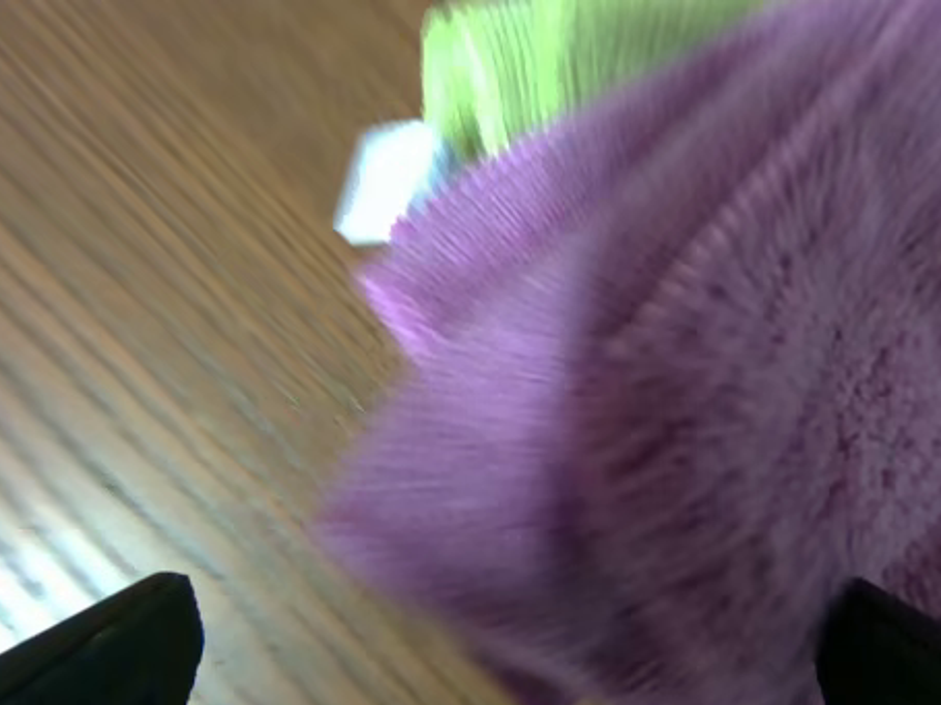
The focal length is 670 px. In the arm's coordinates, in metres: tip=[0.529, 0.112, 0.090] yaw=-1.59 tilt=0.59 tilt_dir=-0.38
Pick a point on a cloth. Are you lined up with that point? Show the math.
Cloth: pixel (619, 38)
Going straight down, the gripper lands at: (419, 522)
Error right in the image ≈ 0.026 m
Error up in the image ≈ 0.101 m
Image right, in the arm's axes = (cos(yaw), sin(yaw)) = (cos(-1.59), sin(-1.59)) = (-0.019, -1.000)
Image up, in the arm's axes = (-sin(yaw), cos(yaw)) = (1.000, -0.019)
Move = error right · image right + error up · image up = 0.026 · (-0.019, -1.000) + 0.101 · (1.000, -0.019) = (0.101, -0.028) m
Target = tip + move = (0.529, 0.112) + (0.101, -0.028) = (0.630, 0.084) m
Length of the move = √(0.101² + (-0.028)²) = 0.105 m
Lined up (within 0.02 m)? 0.105 ≥ 0.02, so no
